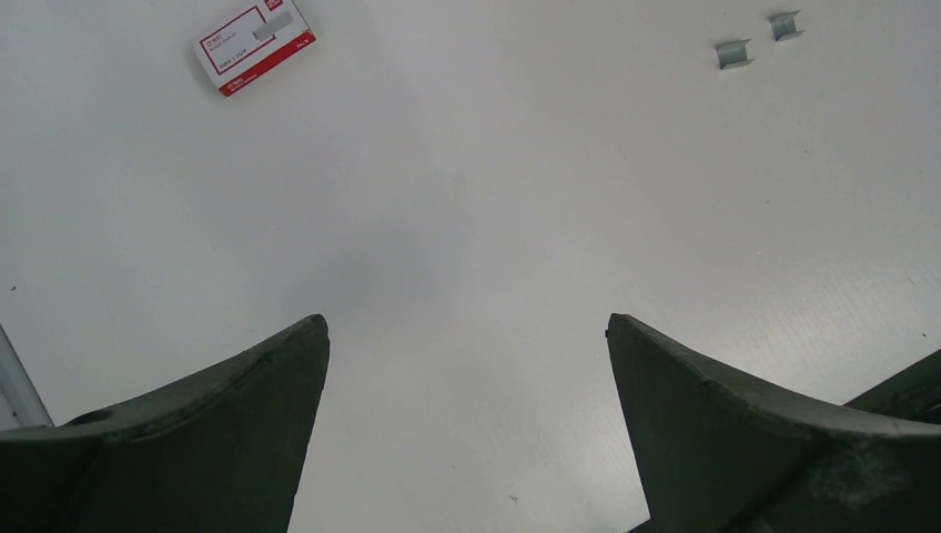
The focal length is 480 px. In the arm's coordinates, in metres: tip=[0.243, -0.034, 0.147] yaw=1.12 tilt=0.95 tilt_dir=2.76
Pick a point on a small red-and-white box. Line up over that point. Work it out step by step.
Small red-and-white box: at (246, 44)
Going straight down, the gripper lands at: (491, 313)
Offset right in the image ≈ -0.149 m
Offset up in the image ≈ 0.166 m
Image right, in the arm's axes = (cos(yaw), sin(yaw)) = (cos(1.12), sin(1.12)) = (0.436, 0.900)
Image up, in the arm's axes = (-sin(yaw), cos(yaw)) = (-0.900, 0.436)
Move = offset right × image right + offset up × image up = -0.149 × (0.436, 0.900) + 0.166 × (-0.900, 0.436) = (-0.214, -0.062) m
Goal = tip + move = (0.243, -0.034) + (-0.214, -0.062) = (0.029, -0.096) m
Length of the move = √((-0.214)² + (-0.062)²) = 0.223 m
Already lined up (within 0.02 m)? 0.223 ≥ 0.02, so no
